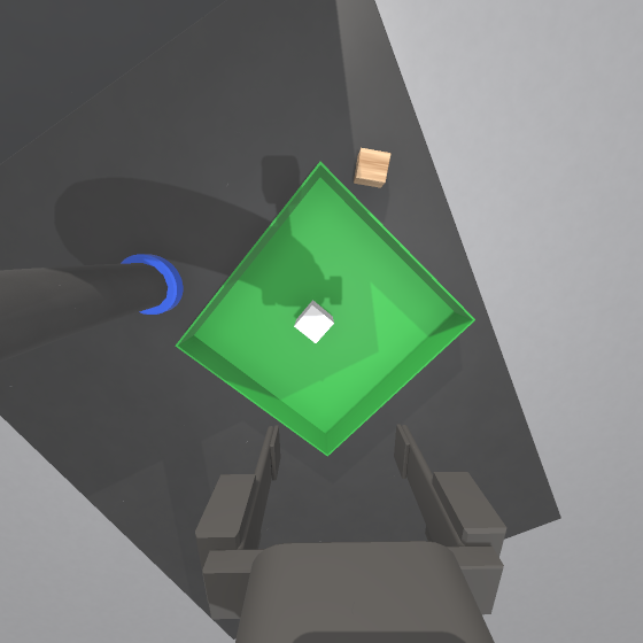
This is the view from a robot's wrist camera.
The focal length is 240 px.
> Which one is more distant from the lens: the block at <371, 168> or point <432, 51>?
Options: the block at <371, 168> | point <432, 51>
point <432, 51>
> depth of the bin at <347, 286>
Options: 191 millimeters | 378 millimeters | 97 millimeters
378 millimeters
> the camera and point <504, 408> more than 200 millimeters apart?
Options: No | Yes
Yes
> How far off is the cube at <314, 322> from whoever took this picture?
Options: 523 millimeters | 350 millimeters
350 millimeters
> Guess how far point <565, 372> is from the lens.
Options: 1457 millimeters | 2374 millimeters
1457 millimeters
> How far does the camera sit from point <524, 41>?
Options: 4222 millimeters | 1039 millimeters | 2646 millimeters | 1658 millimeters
1039 millimeters
